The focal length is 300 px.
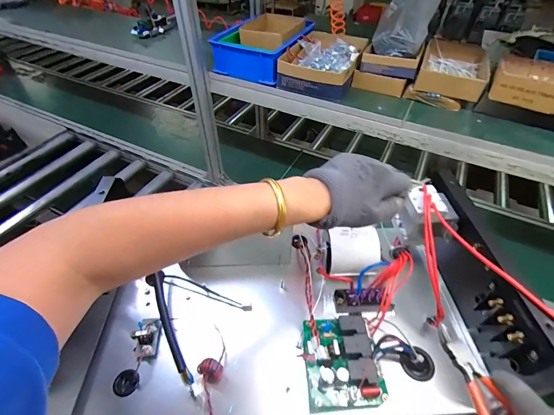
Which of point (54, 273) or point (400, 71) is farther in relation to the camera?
point (400, 71)

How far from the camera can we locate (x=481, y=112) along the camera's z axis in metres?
0.700

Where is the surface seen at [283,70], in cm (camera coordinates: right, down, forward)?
(1.6, -34.5, 74.7)

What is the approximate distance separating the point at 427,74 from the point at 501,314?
0.561 m

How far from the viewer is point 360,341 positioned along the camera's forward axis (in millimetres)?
369

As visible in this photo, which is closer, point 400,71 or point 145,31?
point 400,71

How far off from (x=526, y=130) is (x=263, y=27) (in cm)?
76.8

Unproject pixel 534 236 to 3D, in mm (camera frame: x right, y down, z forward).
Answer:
(830, 95, 956)

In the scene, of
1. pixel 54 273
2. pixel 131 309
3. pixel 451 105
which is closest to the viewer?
pixel 54 273

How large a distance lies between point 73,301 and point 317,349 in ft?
0.888

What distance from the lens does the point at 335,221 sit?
11.91 inches

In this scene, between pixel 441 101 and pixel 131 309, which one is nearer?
pixel 131 309

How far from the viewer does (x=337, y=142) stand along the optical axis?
2044 mm

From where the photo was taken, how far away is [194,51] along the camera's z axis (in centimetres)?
79.8

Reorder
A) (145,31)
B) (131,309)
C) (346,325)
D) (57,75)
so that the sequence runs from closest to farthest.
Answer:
(346,325)
(131,309)
(145,31)
(57,75)

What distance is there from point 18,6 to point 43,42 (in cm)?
18.4

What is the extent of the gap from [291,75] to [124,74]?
4.874 ft

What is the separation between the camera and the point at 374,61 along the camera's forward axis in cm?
73.1

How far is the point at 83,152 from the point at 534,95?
1.509 m

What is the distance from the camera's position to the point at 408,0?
719 mm

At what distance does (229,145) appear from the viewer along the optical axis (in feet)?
4.974

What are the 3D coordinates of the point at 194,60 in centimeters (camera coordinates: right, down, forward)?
(-22.6, -40.3, 81.1)

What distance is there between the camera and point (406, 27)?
2.424 ft
